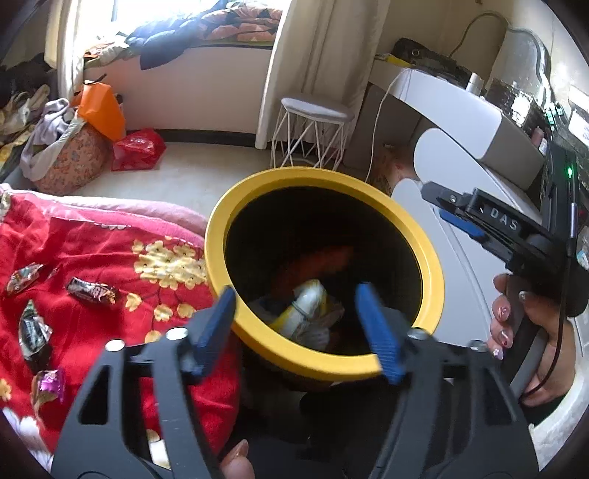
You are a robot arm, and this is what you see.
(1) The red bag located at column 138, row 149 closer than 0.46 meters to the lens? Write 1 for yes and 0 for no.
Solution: 0
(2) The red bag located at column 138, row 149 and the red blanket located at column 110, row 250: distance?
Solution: approximately 1.191 meters
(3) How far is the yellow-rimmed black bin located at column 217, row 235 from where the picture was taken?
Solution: approximately 0.203 meters
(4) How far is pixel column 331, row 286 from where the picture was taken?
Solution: approximately 0.405 meters
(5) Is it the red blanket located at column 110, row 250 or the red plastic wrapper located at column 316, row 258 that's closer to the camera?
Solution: the red blanket
